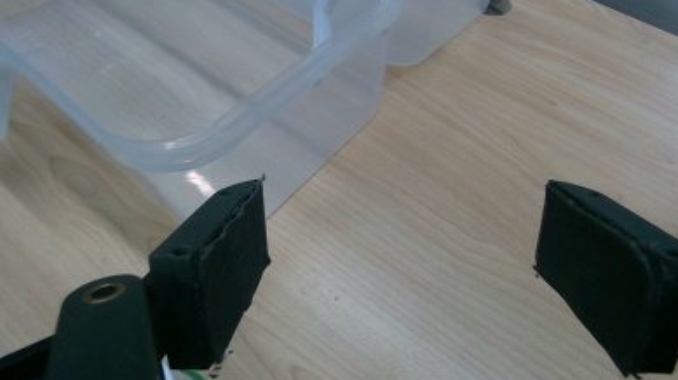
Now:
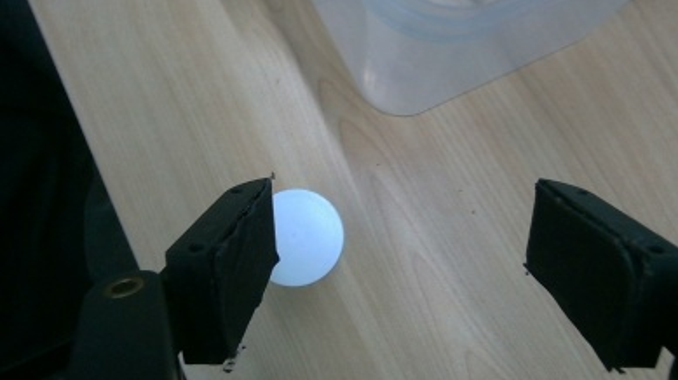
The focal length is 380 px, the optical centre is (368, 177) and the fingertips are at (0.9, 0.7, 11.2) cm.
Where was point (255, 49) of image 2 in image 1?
[73, 238]
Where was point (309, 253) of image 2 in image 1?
out of view
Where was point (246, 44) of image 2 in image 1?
[62, 237]
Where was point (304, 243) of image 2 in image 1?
out of view
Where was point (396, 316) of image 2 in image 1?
out of view
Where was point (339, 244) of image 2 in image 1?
out of view
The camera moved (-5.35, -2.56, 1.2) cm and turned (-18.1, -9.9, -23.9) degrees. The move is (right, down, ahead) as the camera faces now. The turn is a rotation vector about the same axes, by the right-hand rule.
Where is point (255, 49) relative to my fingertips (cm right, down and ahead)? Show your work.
In image 1: (73, 238)
Lens distortion: small
Corrected for the turn = (73, 238) rotated by (18.1, 9.9, 23.9) degrees = (179, 15)
Shift in x = 179 - 255 = -76 px
Pixels from centre = 179 - 368 = -189 px
Depth = (focal length * move right - pixels from centre * move ahead) / shift = (380 * (-5.35) - (-189) * 1.2) / (-76) = (-2033 - (-226.8)) / (-76) = -1806.2 / (-76) = 23.8 cm
Right of the camera = (x - centre x) * depth / focal length = (255 - 368) * 23.8 / 380 = -7.1 cm
Down from the camera = (y - centre y) * depth / focal length = (49 - 177) * 23.8 / 380 = -8.0 cm
Offset = (right, down, depth) - fingertips = (-7.1, -8.0, 23.8) - (0.9, 0.7, 11.2) = (-8.0, -8.7, 12.6) cm
Is that point where the fingertips would close? no
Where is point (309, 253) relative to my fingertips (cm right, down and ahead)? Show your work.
In image 1: out of view, so can't triangulate
Estimated depth ≈ 15.6 cm
Right of the camera = (x - centre x) * depth / focal length = (309 - 368) * 15.6 / 380 = -2.4 cm
Down from the camera = (y - centre y) * depth / focal length = (253 - 177) * 15.6 / 380 = 3.1 cm
Offset = (right, down, depth) - fingertips = (-2.4, 3.1, 15.6) - (0.9, 0.7, 11.2) = (-3.3, 2.4, 4.4) cm
Is that point where the fingertips would close? no
